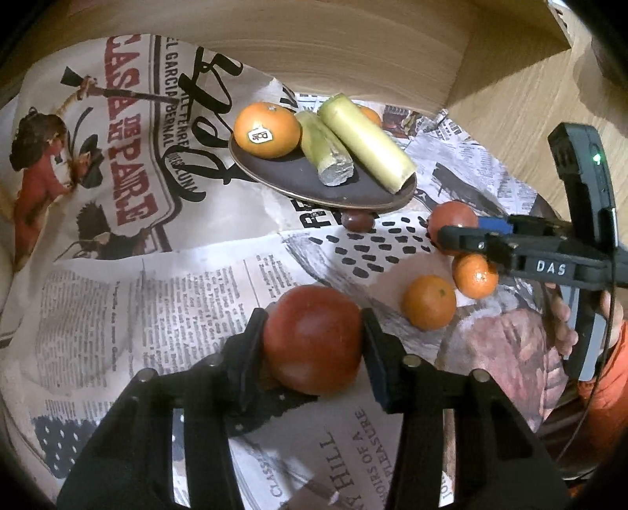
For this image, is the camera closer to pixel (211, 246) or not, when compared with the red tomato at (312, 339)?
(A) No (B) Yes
(A)

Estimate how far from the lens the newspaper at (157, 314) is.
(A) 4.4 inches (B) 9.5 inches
(A)

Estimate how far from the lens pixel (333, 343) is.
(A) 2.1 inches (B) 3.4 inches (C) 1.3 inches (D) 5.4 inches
(B)

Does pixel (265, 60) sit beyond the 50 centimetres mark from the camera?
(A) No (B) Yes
(A)

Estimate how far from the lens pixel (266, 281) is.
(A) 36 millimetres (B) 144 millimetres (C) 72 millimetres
(B)

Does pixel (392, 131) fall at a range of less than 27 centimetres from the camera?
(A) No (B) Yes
(A)

